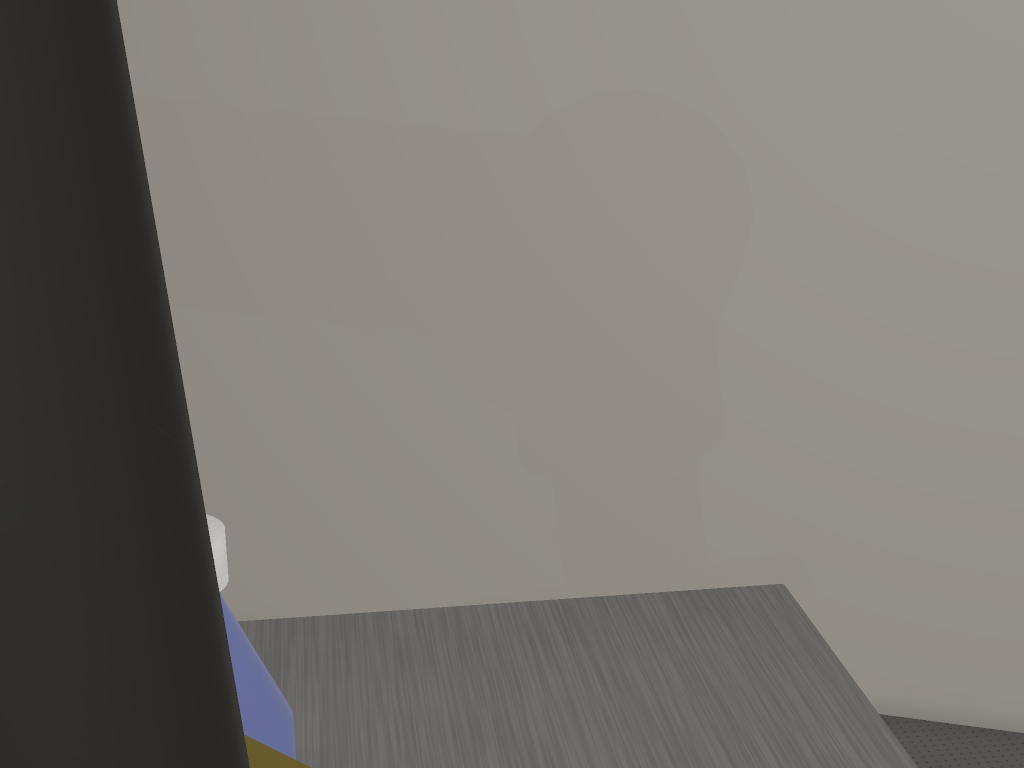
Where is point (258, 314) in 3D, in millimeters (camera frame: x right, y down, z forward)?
(-431, -118, 2639)

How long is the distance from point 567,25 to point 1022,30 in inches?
25.73

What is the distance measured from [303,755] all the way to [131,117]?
393 mm

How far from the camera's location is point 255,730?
371mm

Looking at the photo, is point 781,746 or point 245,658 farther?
point 781,746

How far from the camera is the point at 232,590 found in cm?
281.5

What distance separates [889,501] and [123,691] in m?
2.24

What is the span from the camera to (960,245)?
2.26 metres

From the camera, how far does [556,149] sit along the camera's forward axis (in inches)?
94.49

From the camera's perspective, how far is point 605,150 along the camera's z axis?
93.60 inches

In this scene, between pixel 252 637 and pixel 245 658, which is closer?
pixel 245 658

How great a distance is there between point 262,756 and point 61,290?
0.13 metres

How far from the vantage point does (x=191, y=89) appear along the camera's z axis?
2.56 m

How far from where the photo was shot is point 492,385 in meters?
2.54

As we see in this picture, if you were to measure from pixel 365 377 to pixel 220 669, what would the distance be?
234.1 centimetres

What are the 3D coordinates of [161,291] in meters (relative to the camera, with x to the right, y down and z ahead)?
(-0.060, -0.016, 0.267)

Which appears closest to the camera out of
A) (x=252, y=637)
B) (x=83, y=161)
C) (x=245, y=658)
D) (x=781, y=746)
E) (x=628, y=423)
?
(x=83, y=161)

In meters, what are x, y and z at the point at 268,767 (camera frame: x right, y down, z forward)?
(-0.052, 0.081, 0.330)

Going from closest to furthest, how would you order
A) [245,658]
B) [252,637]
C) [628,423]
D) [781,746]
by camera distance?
[245,658] < [781,746] < [252,637] < [628,423]

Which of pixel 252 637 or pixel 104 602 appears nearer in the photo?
pixel 104 602

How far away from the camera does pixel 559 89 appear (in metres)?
2.37

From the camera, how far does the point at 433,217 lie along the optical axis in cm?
249.3

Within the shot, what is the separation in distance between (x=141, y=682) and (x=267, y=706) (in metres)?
0.12
